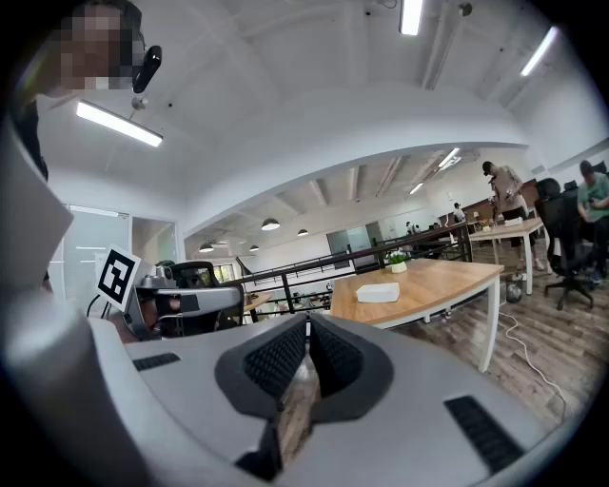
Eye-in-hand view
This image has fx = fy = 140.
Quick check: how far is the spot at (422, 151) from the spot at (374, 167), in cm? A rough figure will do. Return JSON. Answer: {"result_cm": 321}
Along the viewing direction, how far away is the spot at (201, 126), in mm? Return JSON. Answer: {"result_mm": 1828}
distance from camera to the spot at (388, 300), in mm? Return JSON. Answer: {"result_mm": 644}
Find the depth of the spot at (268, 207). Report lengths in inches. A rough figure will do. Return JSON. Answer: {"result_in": 224}
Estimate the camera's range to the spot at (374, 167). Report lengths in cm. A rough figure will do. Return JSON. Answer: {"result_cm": 443}
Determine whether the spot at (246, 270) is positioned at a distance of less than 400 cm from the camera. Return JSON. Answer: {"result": true}
